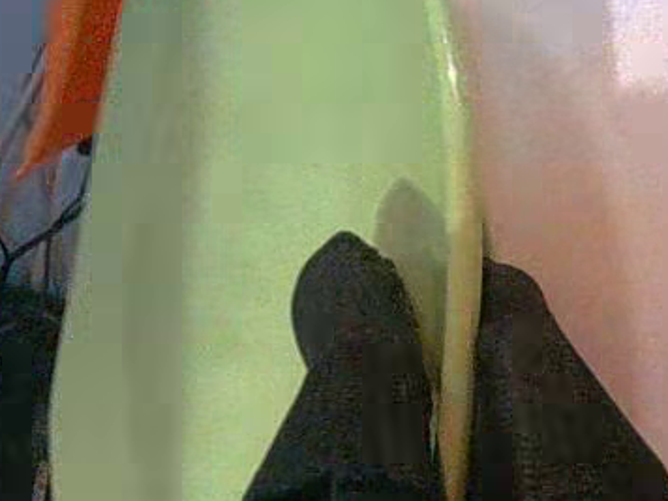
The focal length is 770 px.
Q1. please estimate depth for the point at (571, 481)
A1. 6.1 cm

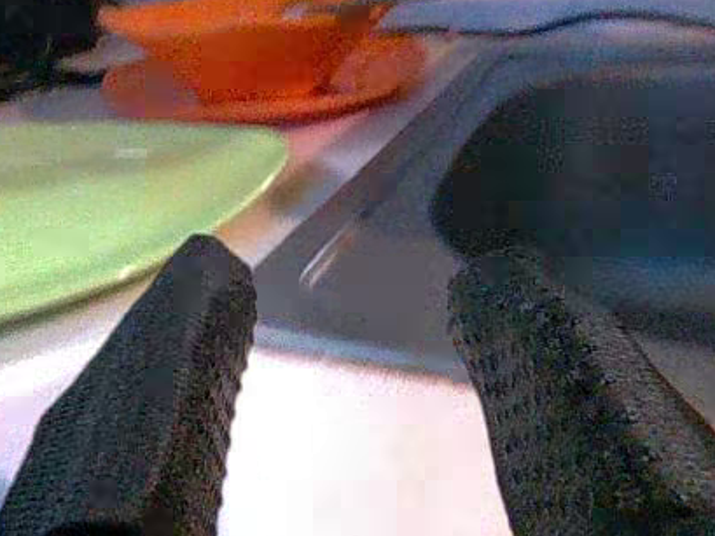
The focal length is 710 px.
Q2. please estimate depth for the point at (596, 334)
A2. 7.6 cm

